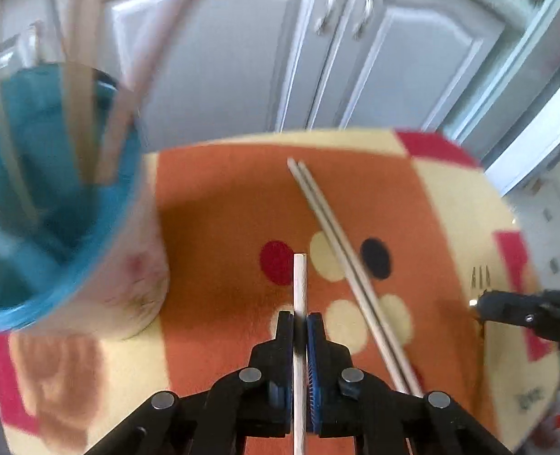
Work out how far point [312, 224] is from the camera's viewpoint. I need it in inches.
8.6

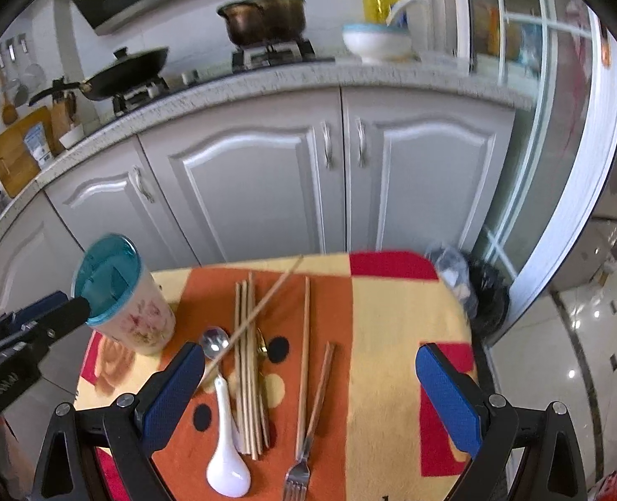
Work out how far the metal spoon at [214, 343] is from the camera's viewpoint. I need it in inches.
11.2

